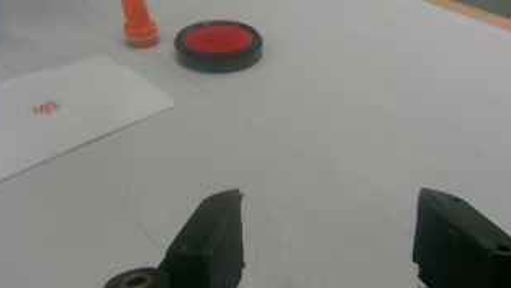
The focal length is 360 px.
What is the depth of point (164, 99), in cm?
24.0
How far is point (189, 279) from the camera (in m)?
0.073
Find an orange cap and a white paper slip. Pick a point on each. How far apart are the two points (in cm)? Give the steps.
Orange cap: pixel (140, 27), depth: about 28.3 cm
White paper slip: pixel (31, 117), depth: about 21.9 cm
Gap in the image plane: about 9.5 cm
Depth gap = 28.3 - 21.9 = 6.4 cm
Total distance = sqrt(gap in the image plane^2 + depth gap^2) = sqrt(9.5^2 + 6.4^2) = 11.5 cm
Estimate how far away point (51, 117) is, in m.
0.221
